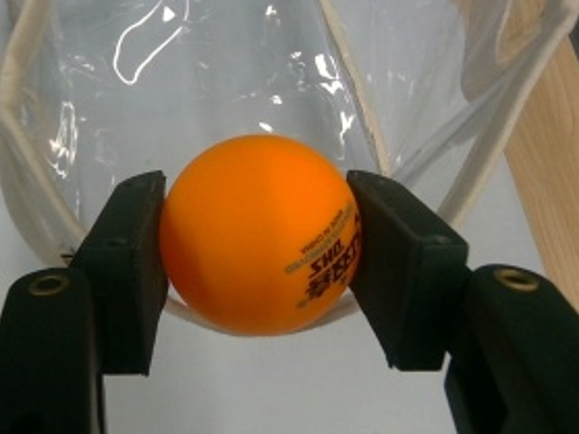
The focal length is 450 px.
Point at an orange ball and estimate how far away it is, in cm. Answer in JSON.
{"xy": [258, 221], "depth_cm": 8.6}
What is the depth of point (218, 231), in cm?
8.8
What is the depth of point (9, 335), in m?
0.062
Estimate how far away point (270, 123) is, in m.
0.338
